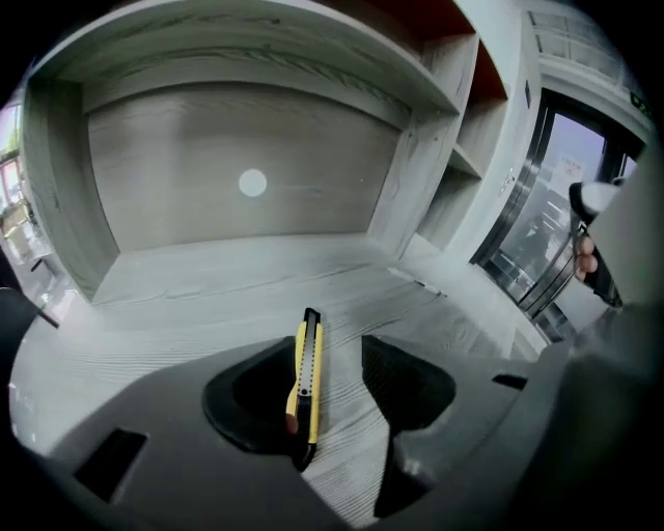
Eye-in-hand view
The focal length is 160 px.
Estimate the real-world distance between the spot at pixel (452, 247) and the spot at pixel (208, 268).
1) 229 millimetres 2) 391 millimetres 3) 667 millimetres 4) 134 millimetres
3

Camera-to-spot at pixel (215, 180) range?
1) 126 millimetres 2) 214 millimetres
2

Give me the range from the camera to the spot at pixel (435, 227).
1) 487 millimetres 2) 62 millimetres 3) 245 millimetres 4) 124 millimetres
1

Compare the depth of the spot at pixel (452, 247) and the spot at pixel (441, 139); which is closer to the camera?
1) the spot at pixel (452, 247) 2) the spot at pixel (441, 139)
2

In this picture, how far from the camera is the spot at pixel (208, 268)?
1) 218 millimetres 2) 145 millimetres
1

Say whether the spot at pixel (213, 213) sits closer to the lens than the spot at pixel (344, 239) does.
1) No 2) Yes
2

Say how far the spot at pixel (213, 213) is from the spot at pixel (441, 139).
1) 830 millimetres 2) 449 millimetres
2

